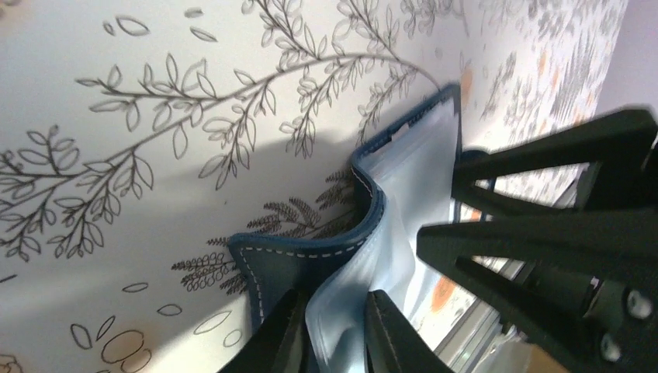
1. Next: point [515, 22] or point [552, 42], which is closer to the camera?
Between point [552, 42] and point [515, 22], the nearer to the camera turns out to be point [515, 22].
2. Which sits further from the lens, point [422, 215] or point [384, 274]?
Of point [384, 274] and point [422, 215], the more distant from the viewpoint is point [422, 215].
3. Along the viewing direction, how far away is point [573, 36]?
Point [573, 36] appears at a camera distance of 12 inches.
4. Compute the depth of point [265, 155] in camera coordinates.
The z-distance from the camera to point [265, 155] is 4 inches.
